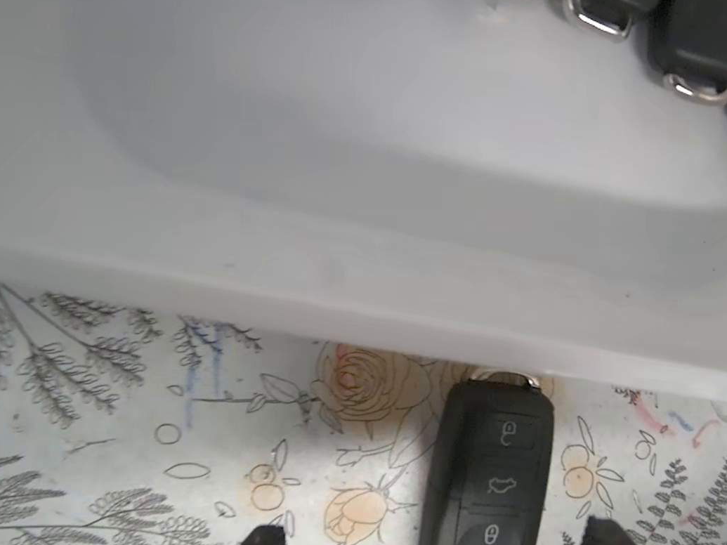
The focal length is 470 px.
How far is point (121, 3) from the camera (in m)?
0.119
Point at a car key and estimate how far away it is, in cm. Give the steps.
Pixel: (496, 427)
Opposite edges: (426, 488), (543, 506)
Apparent size = √((543 - 426)² + (506 - 488)²) = 118 px
Real size ≈ 3.4 cm
Distance from the camera = focal length · real size / apparent size = 470 · 3.4 / 118 = 13.5 cm
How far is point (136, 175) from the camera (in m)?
0.122
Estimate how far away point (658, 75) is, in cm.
14.6
